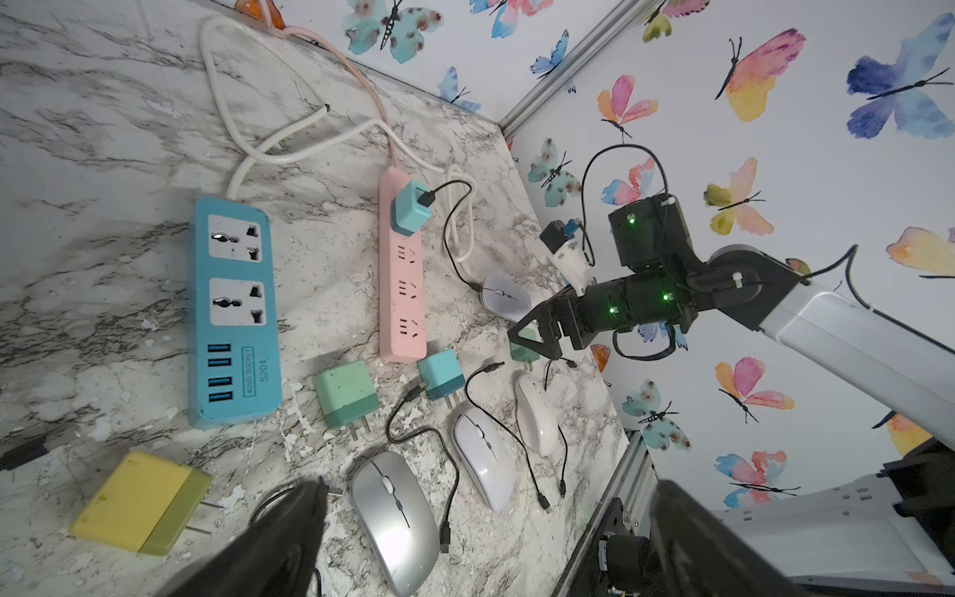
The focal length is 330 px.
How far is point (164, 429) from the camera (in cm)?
21.9
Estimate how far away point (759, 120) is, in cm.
55.8
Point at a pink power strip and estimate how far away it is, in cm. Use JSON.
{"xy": [403, 289], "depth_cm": 36.6}
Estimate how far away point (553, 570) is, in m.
0.426
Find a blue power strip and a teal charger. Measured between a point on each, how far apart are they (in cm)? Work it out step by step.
Blue power strip: at (232, 268), depth ~ 25.1 cm
Teal charger: at (410, 213), depth ~ 36.2 cm
Offset in the image plane ~ 12.9 cm
Depth offset = 36.2 - 25.1 = 11.1 cm
Total distance = sqrt(offset in the image plane**2 + depth offset**2) = sqrt(12.9**2 + 11.1**2) = 17.0 cm
